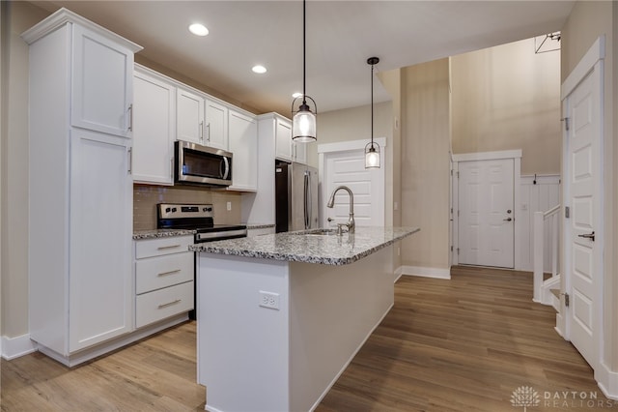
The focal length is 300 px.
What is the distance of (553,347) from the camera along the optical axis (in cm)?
242

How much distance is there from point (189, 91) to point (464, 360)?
11.5ft

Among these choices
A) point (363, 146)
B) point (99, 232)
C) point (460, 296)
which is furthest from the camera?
point (363, 146)

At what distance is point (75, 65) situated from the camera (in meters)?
2.09

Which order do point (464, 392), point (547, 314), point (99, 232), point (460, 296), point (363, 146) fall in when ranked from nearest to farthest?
1. point (464, 392)
2. point (99, 232)
3. point (547, 314)
4. point (460, 296)
5. point (363, 146)

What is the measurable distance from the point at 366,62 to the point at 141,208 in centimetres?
280

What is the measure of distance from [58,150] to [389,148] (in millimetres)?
3797

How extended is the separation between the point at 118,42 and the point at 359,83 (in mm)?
2599

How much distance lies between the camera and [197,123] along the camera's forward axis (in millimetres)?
3311

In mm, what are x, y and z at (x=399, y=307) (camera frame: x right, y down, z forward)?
(1019, 1139, 3428)

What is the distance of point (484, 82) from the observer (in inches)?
226

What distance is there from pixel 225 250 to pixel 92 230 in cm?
132

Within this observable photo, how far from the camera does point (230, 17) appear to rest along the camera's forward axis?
8.20ft

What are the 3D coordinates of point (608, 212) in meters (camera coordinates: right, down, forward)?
(1.81, 0.04, 1.84)

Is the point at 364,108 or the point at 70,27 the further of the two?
the point at 364,108

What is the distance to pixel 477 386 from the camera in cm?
189

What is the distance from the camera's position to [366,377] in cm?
198

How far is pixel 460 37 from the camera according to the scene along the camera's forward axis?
2.82 meters

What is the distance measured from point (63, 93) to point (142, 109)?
72 cm

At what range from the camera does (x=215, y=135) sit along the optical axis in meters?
3.54

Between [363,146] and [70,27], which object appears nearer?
[70,27]

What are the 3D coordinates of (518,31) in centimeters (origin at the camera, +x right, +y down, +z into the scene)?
(187, -156, 271)

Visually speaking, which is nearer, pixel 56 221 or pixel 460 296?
pixel 56 221
